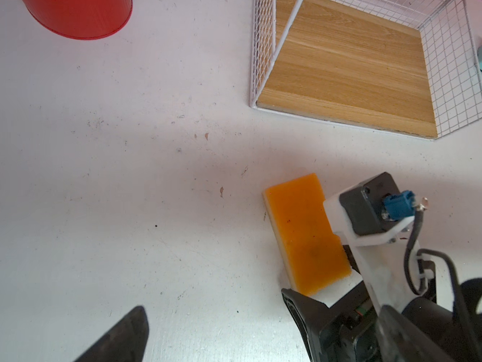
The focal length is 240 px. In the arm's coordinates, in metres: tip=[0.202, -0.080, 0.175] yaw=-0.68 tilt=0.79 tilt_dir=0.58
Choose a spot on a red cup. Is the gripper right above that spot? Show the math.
Red cup: at (80, 2)
Going straight down, the gripper lands at: (210, 282)
Gap right in the image: about -0.142 m
Gap up in the image: about 0.243 m
Image right, in the arm's axes = (cos(yaw), sin(yaw)) = (cos(-0.68), sin(-0.68)) = (0.778, -0.629)
Image up, in the arm's axes = (-sin(yaw), cos(yaw)) = (0.629, 0.778)
Move = gap right * image right + gap up * image up = -0.142 * (0.778, -0.629) + 0.243 * (0.629, 0.778) = (0.042, 0.278) m
New position = tip + move = (0.202, -0.080) + (0.042, 0.278) = (0.244, 0.198) m
Length of the move = sqrt(0.042^2 + 0.278^2) = 0.281 m
Lined up (within 0.02 m)? 0.281 >= 0.02, so no
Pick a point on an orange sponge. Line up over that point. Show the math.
Orange sponge: at (316, 261)
Going straight down, the gripper lands at: (210, 282)
Gap right in the image: about 0.111 m
Gap up in the image: about 0.019 m
Image right, in the arm's axes = (cos(yaw), sin(yaw)) = (cos(-0.68), sin(-0.68)) = (0.778, -0.629)
Image up, in the arm's axes = (-sin(yaw), cos(yaw)) = (0.629, 0.778)
Move = gap right * image right + gap up * image up = 0.111 * (0.778, -0.629) + 0.019 * (0.629, 0.778) = (0.098, -0.055) m
New position = tip + move = (0.202, -0.080) + (0.098, -0.055) = (0.300, -0.135) m
Length of the move = sqrt(0.098^2 + (-0.055)^2) = 0.112 m
Lined up before the move (within 0.02 m)? 0.112 >= 0.02, so no
